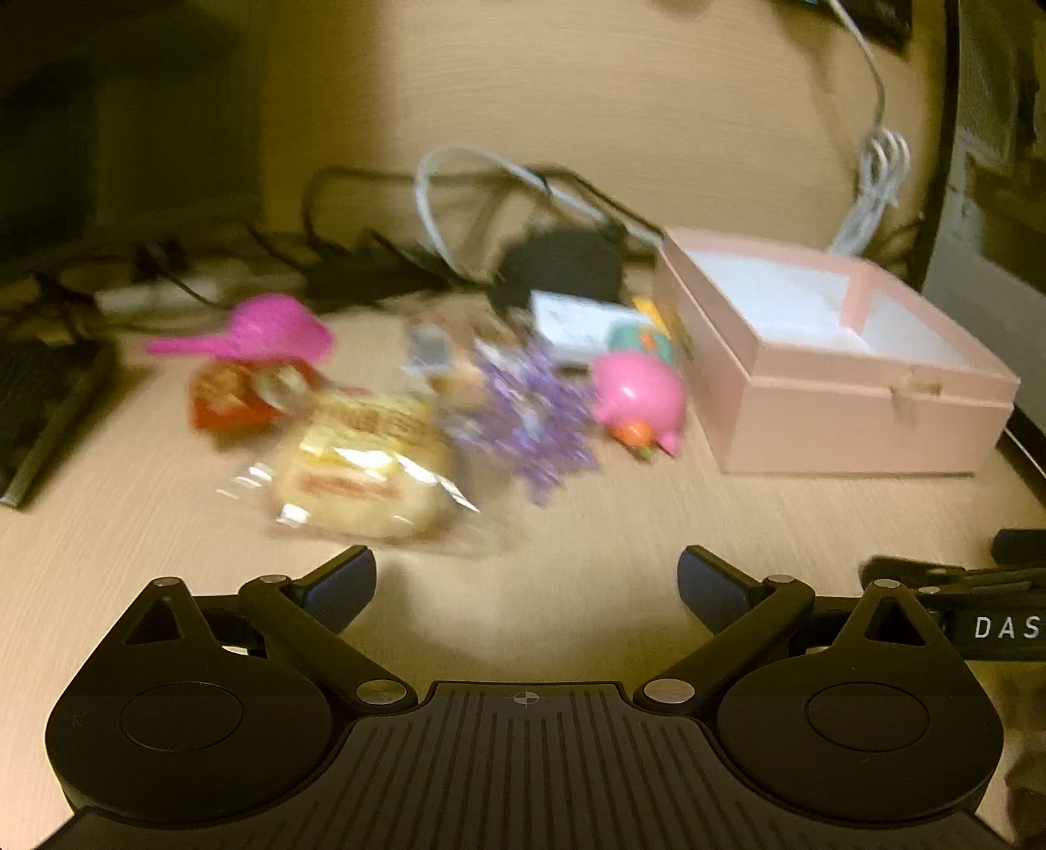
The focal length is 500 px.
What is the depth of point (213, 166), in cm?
23.9
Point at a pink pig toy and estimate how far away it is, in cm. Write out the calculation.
Location: (641, 397)
Edge pixels: (636, 351), (640, 457)
Apparent size = sqrt((640 - 636)^2 + (457 - 351)^2) = 106 px
True size ≈ 5.2 cm
Depth = focal length * true size / apparent size = 500 * 5.2 / 106 = 24.5 cm
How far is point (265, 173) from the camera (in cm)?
36.8
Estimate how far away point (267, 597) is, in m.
0.084
